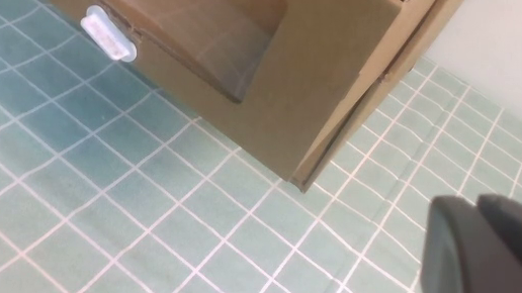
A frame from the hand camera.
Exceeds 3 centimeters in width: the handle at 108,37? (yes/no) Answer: no
